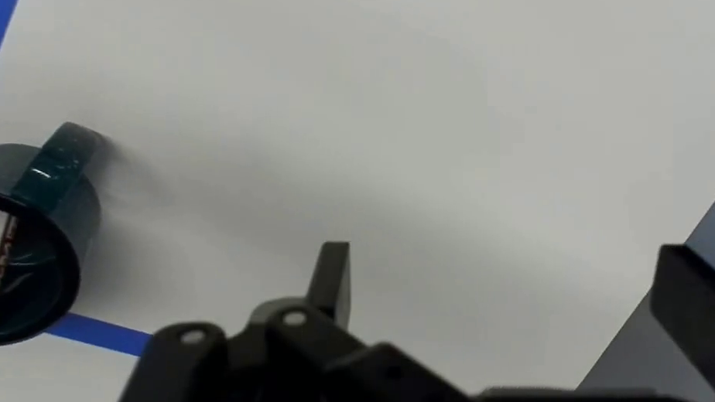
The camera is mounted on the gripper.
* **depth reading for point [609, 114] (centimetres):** 49
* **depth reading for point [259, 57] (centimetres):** 41
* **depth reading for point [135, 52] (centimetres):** 39
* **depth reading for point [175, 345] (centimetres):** 11
